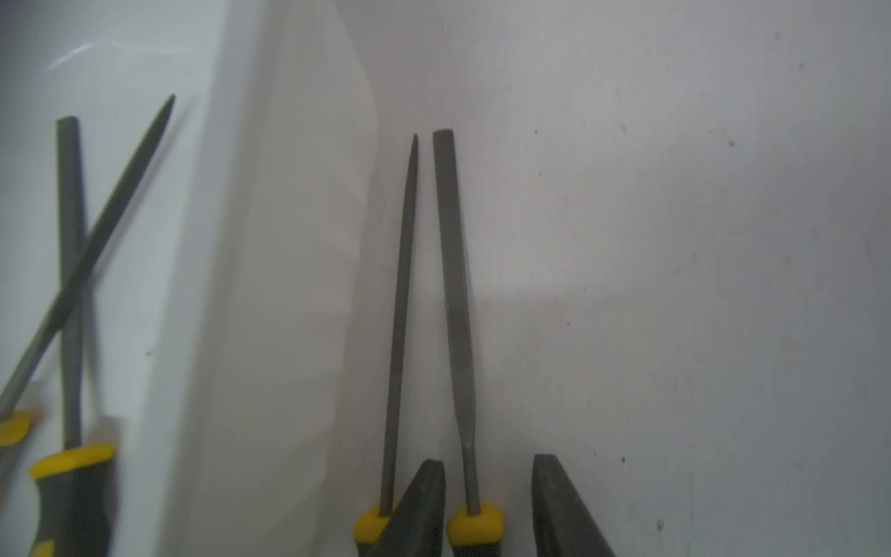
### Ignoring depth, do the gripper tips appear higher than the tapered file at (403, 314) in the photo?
No.

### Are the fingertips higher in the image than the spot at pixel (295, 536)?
Yes.

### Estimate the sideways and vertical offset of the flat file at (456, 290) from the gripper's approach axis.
To center the flat file at (456, 290) on the tool axis, the gripper moves 0.7 centimeters left and 4.0 centimeters up.

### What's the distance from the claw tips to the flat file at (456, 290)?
It's 5.2 centimeters.

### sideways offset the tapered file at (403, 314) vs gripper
2.6 centimeters left to line up with the tapered file at (403, 314).

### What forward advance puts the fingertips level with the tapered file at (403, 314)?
2.9 centimeters or so.

